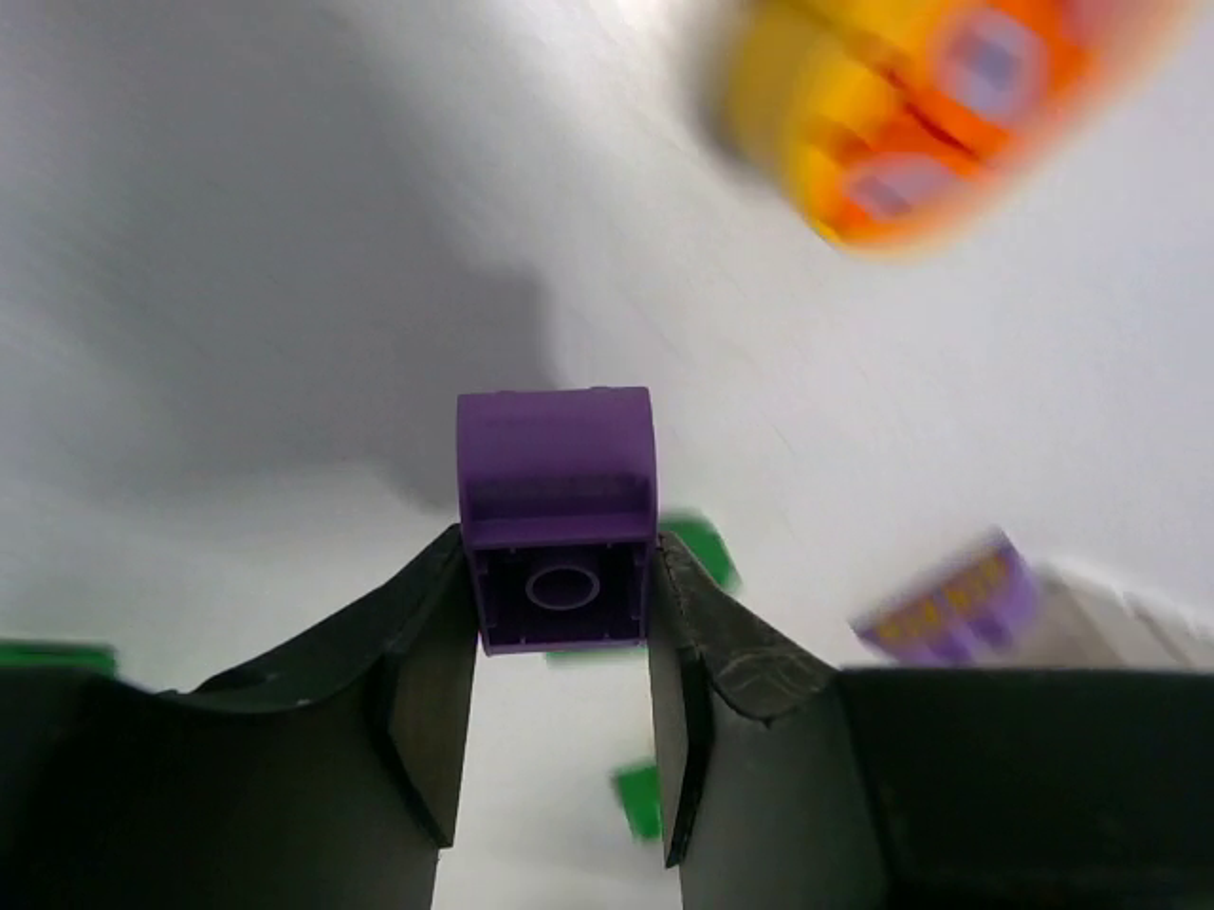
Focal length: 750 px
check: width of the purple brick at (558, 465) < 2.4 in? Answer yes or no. yes
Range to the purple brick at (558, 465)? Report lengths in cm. 12 cm
